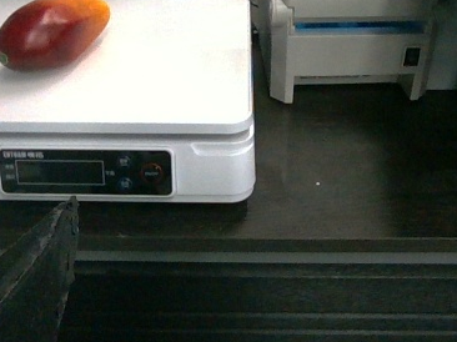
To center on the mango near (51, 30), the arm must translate left.
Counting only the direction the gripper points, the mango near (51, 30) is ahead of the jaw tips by 12.2 inches.
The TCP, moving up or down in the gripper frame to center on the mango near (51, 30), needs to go 3.4 inches down.
